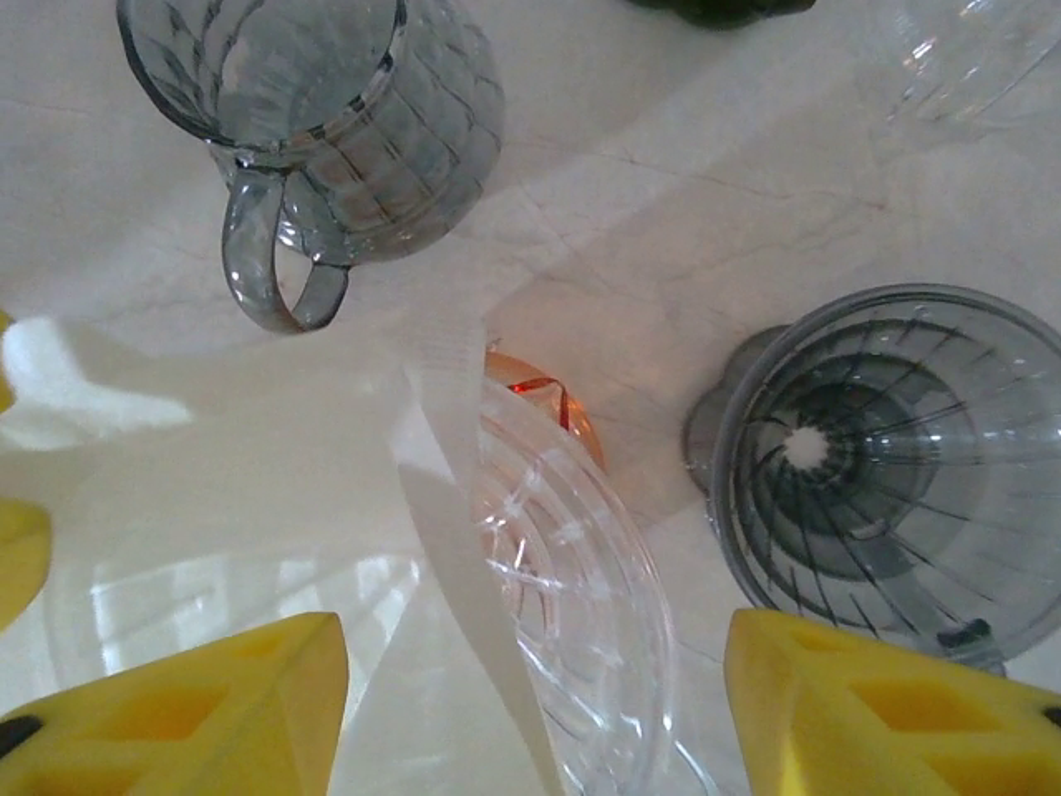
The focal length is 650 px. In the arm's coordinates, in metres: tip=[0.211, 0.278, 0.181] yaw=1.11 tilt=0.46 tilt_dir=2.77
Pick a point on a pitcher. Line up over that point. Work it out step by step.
Pitcher: pixel (367, 116)
Where the gripper would land: (548, 487)
Error right in the picture ≈ -0.046 m
Error up in the picture ≈ 0.110 m
Picture right, in the arm's axes = (cos(yaw), sin(yaw)) = (cos(1.11), sin(1.11)) = (0.445, 0.896)
Picture up, in the arm's axes = (-sin(yaw), cos(yaw)) = (-0.896, 0.445)
Move = error right * picture right + error up * picture up = -0.046 * (0.445, 0.896) + 0.110 * (-0.896, 0.445) = (-0.119, 0.008) m
Target = tip + move = (0.211, 0.278) + (-0.119, 0.008) = (0.092, 0.286) m
Length of the move = sqrt((-0.119)^2 + 0.008^2) = 0.119 m
Lined up to begin with (within 0.02 m)? 0.119 >= 0.02, so no
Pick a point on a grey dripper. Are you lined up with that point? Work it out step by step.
Grey dripper: pixel (879, 466)
Where the gripper would land: (548, 487)
Error right in the picture ≈ 0.118 m
Error up in the picture ≈ 0.010 m
Picture right, in the arm's axes = (cos(yaw), sin(yaw)) = (cos(1.11), sin(1.11)) = (0.445, 0.896)
Picture up, in the arm's axes = (-sin(yaw), cos(yaw)) = (-0.896, 0.445)
Move = error right * picture right + error up * picture up = 0.118 * (0.445, 0.896) + 0.010 * (-0.896, 0.445) = (0.044, 0.110) m
Target = tip + move = (0.211, 0.278) + (0.044, 0.110) = (0.255, 0.388) m
Length of the move = sqrt(0.044^2 + 0.110^2) = 0.118 m
Lined up (within 0.02 m)? 0.118 >= 0.02, so no
